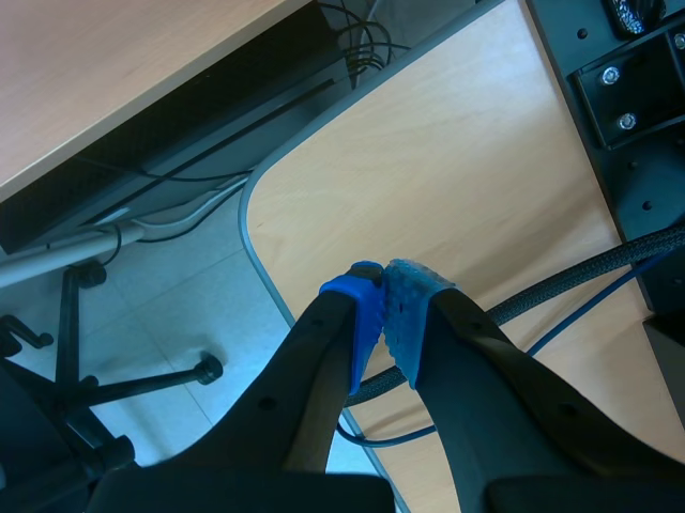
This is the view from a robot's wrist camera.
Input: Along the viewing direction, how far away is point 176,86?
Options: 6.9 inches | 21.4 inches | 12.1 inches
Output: 12.1 inches
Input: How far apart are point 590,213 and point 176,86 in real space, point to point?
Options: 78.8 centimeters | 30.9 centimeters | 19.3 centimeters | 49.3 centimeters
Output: 30.9 centimeters
